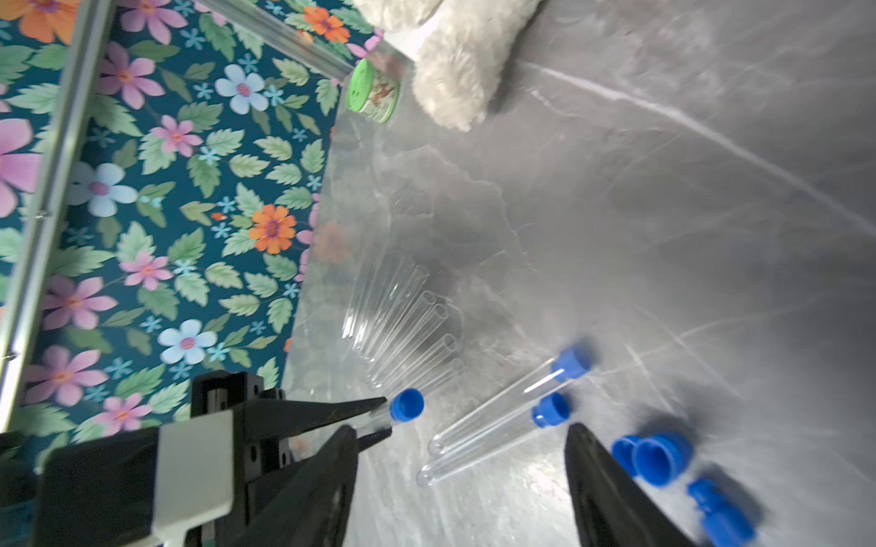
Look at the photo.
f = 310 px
the blue stopper at pixel (552, 409) fingertip range: 10.1cm
the test tube at pixel (567, 367) separation from fingertips: 10.0cm
